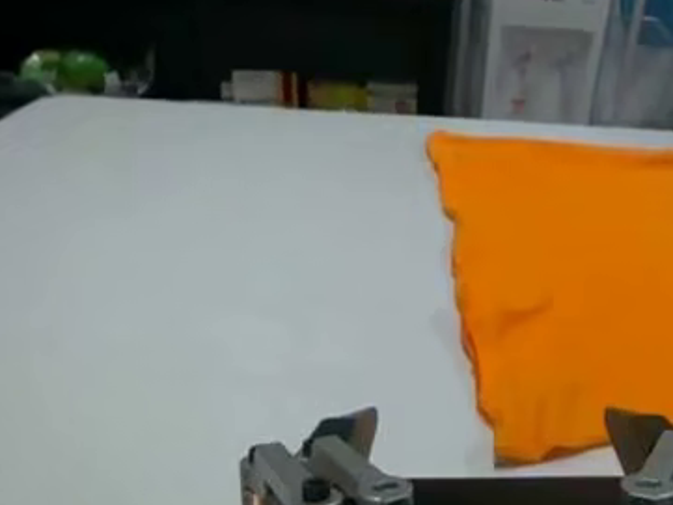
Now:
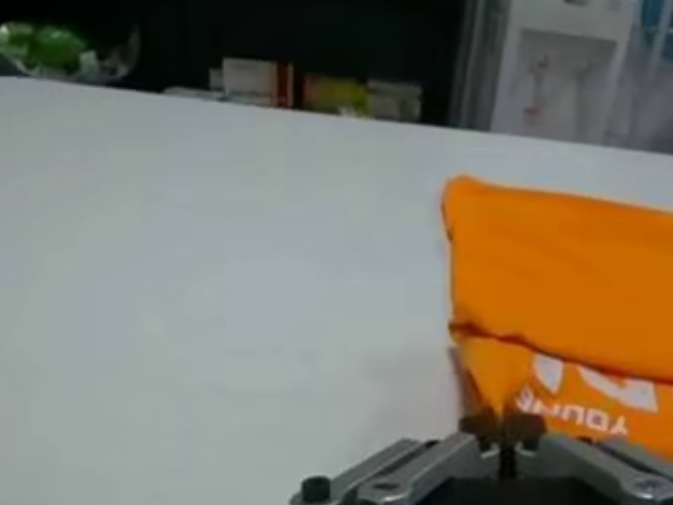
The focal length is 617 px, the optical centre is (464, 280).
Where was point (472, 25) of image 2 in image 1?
[460, 25]
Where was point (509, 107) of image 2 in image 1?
[497, 99]
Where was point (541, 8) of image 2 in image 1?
[520, 5]
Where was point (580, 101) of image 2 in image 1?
[564, 90]
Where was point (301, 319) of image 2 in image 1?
[301, 254]
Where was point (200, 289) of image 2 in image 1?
[227, 238]
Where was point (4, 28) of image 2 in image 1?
[35, 56]
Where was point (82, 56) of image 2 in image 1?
[107, 77]
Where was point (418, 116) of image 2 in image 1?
[414, 112]
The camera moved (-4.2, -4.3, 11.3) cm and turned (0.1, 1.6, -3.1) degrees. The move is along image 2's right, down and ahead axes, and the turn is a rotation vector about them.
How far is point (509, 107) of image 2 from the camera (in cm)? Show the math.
In image 1: (497, 99)
Lens distortion: small
With the camera's turn undone = (497, 99) rotated by (-0.1, -1.6, 3.1) degrees = (489, 102)
Shift in x = 489 - 509 = -20 px
Pixels from centre = 489 - 464 = 25 px
Depth = (focal length * move right - pixels from centre * move ahead) / shift = (617 * (-4.2) - 25 * 11.3) / (-20) = (-2591.4 - 282.5) / (-20) = -2873.9 / (-20) = 143.7 cm
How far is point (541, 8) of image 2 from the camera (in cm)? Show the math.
In image 1: (520, 5)
Lens distortion: small
With the camera's turn undone = (520, 5) rotated by (-0.1, -1.6, 3.1) degrees = (517, 10)
Shift in x = 517 - 541 = -24 px
Pixels from centre = 517 - 464 = 53 px
Depth = (focal length * move right - pixels from centre * move ahead) / shift = (617 * (-4.2) - 53 * 11.3) / (-24) = (-2591.4 - 598.9) / (-24) = -3190.3 / (-24) = 132.9 cm
